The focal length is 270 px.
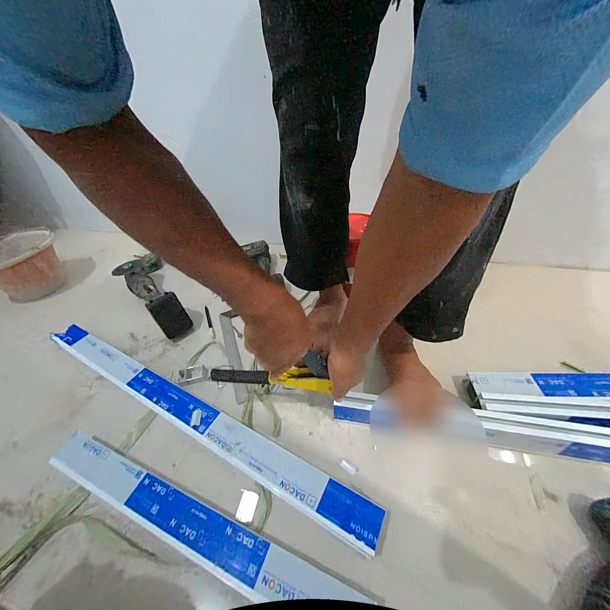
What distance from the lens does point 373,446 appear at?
1.626 feet

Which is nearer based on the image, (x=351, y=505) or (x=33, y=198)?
(x=351, y=505)

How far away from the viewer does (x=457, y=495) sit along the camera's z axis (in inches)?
17.21

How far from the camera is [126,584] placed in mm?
386

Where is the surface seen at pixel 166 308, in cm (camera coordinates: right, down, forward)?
(-37.1, 0.9, 71.1)

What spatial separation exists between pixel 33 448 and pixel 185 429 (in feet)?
1.058

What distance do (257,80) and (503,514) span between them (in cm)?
100.8

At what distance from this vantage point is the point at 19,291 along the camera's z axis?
0.860m

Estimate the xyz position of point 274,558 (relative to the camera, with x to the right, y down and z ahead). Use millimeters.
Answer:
(-43, 353, 370)

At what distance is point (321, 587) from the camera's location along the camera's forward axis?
13.70 inches

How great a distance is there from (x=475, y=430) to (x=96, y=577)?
651mm

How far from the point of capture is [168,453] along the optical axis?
1.711 ft

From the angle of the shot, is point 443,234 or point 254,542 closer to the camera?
point 443,234

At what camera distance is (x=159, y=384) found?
60.1cm

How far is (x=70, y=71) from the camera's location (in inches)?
7.67

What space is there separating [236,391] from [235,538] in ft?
0.887

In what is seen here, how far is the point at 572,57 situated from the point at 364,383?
46.2 cm

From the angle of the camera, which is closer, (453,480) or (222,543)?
(222,543)

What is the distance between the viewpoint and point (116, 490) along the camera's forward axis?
448 mm

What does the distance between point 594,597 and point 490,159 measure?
0.536m

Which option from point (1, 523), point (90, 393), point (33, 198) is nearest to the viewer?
point (1, 523)

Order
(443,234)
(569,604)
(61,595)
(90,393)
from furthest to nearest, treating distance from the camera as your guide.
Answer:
1. (90,393)
2. (61,595)
3. (569,604)
4. (443,234)

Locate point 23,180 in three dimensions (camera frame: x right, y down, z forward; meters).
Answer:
(-1.135, -0.501, 1.072)
